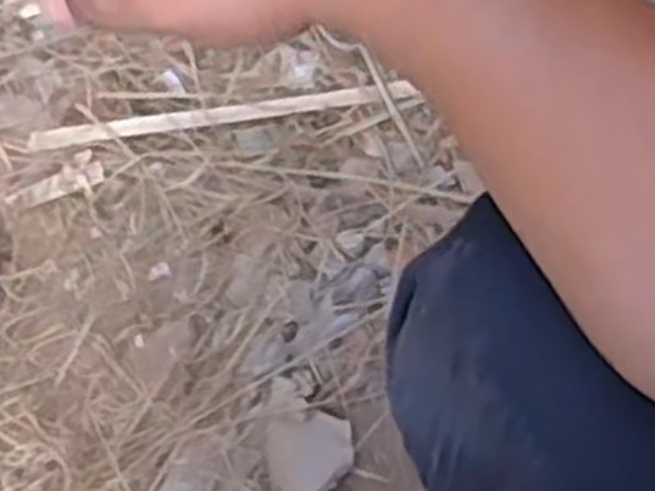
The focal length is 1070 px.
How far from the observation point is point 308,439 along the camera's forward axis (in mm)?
827

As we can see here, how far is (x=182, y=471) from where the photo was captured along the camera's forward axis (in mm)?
841

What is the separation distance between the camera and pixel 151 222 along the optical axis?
90.6cm

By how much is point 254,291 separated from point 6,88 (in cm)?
26.0

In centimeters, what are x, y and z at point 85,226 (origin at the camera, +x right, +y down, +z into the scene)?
(-19.6, -1.3, 93.7)

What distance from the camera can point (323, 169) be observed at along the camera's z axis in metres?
0.908

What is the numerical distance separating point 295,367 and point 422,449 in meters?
0.387

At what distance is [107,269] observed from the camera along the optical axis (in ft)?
2.978

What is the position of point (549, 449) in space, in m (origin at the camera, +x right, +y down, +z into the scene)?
(0.083, 0.077, 0.391)

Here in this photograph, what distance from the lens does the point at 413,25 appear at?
35.1 centimetres

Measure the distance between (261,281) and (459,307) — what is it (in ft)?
1.589

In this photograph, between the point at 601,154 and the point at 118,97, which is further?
the point at 118,97

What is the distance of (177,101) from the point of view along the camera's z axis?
919 mm

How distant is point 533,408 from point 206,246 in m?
0.518

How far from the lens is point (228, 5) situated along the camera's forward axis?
1.245 feet

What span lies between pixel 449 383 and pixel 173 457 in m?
0.465

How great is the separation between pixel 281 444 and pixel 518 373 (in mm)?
461

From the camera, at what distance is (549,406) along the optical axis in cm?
38.7

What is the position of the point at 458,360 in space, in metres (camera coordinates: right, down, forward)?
(0.051, 0.045, 0.414)
